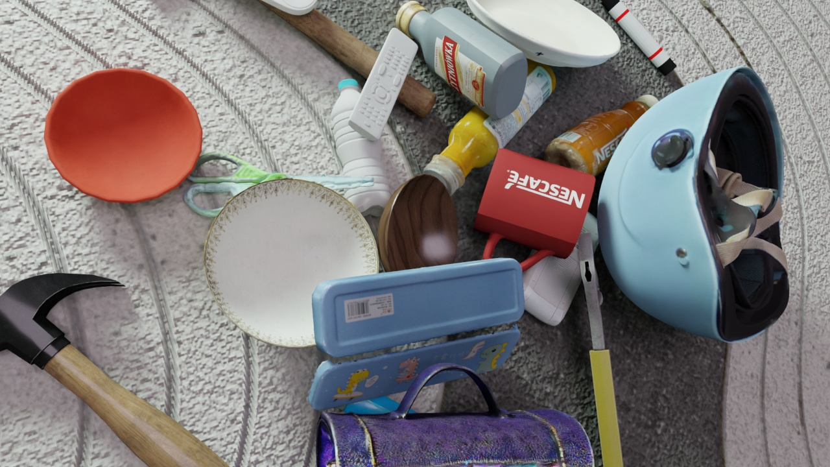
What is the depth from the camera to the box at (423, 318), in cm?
51.9
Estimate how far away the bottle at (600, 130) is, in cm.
67.4
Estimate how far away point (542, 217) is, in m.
0.549
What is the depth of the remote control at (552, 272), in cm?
63.5
